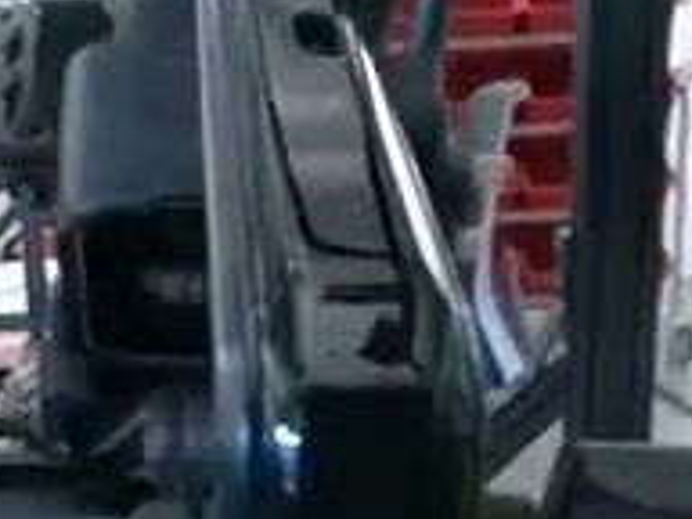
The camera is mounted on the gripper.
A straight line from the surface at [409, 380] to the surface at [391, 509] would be 0.7 centimeters long.
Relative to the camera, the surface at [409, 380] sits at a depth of 6.4 centimeters.
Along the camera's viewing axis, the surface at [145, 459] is 19.7 centimeters out.
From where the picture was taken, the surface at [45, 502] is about 18.8 centimeters away.
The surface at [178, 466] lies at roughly 19.6 centimeters from the camera.
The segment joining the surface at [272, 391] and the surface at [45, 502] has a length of 13.7 centimeters.
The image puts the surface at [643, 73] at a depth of 59.6 centimeters.
